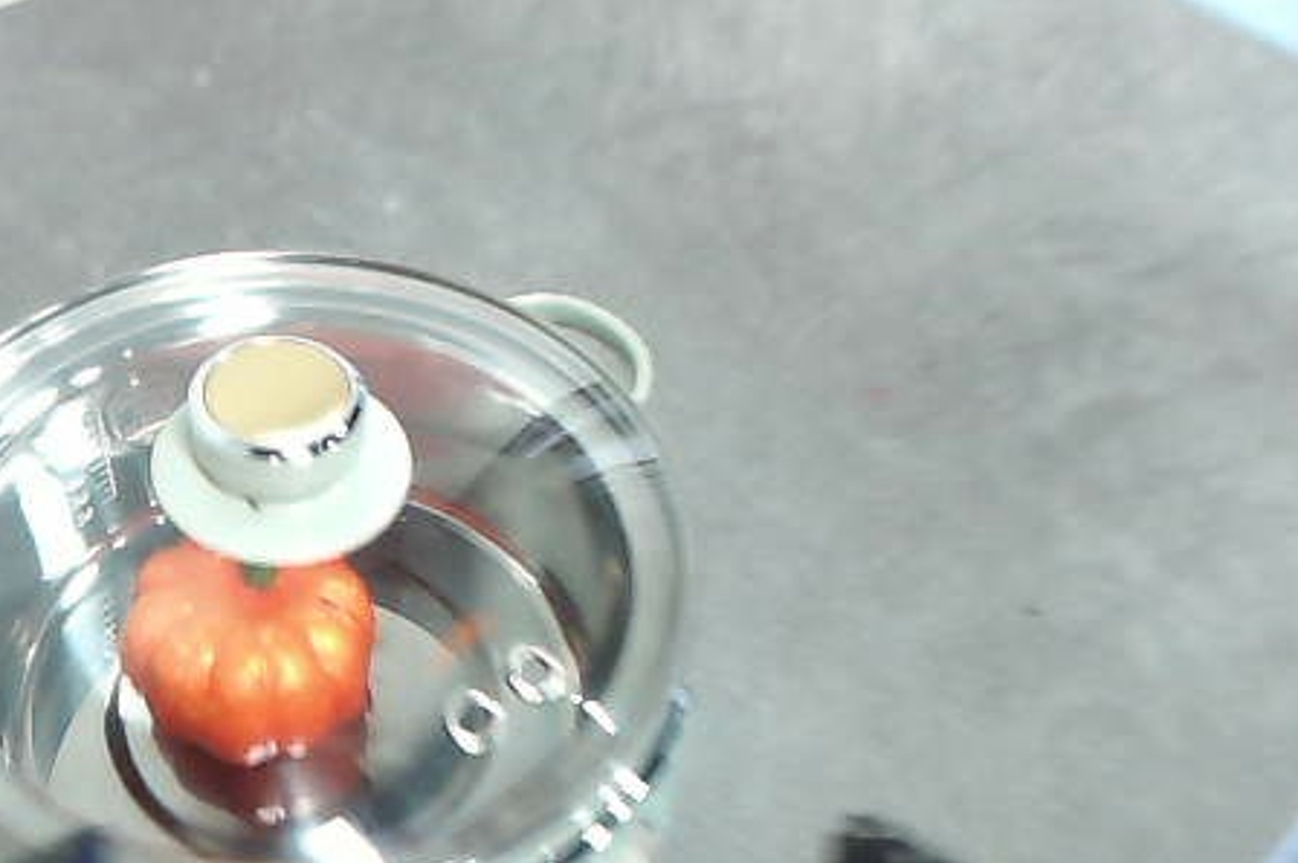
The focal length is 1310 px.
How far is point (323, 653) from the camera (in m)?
0.411
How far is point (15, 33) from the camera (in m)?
0.770
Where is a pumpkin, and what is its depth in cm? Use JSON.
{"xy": [250, 655], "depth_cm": 40.0}
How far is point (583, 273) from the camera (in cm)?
67.6
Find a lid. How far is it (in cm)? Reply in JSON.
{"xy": [389, 771], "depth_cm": 47.5}
